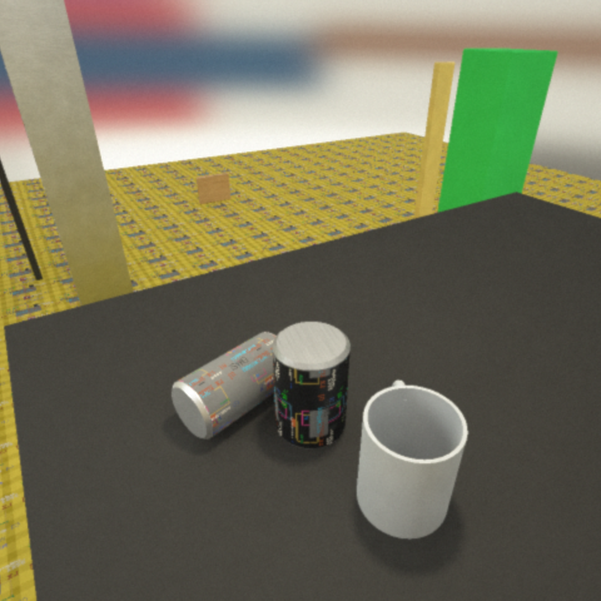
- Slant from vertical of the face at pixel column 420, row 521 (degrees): 0
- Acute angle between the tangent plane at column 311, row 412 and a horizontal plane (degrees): 90
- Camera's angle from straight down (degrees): 59
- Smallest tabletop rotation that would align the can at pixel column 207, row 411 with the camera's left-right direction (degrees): 46
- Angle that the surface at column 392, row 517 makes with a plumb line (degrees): 0
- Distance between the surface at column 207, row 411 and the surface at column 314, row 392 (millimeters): 106
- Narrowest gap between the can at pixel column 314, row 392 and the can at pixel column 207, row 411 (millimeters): 9
